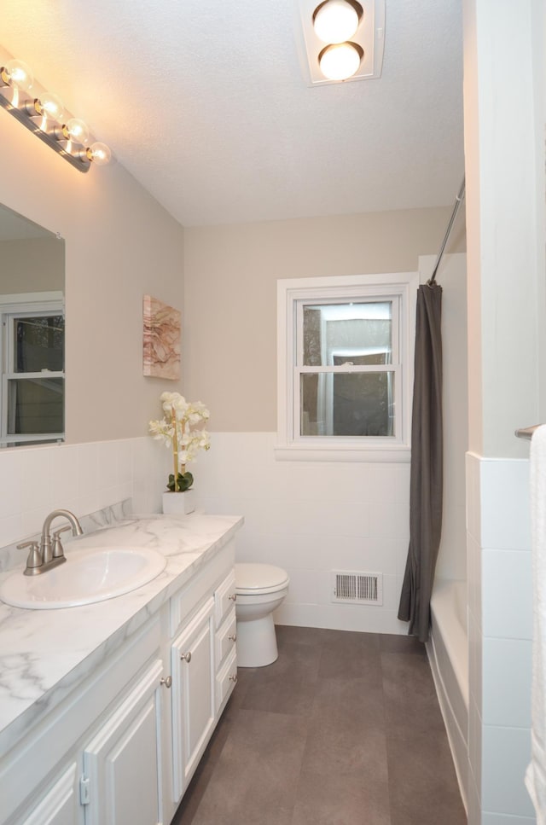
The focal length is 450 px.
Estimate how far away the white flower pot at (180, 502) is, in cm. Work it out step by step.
Opposite edges: (162, 502), (195, 502)
Actual span ~ 17.9 cm
Apparent span = 195 - 162 = 33 px
Depth = focal length * actual span / apparent span = 450 * 17.9 / 33 = 244.1 cm
